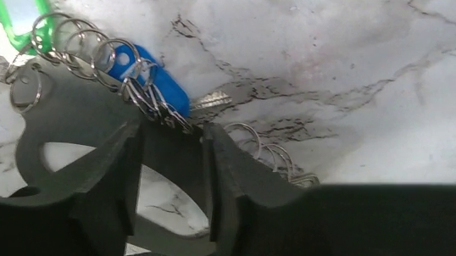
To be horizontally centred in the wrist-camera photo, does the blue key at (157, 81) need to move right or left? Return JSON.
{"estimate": "right"}

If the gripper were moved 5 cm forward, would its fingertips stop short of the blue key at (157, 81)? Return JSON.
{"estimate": false}

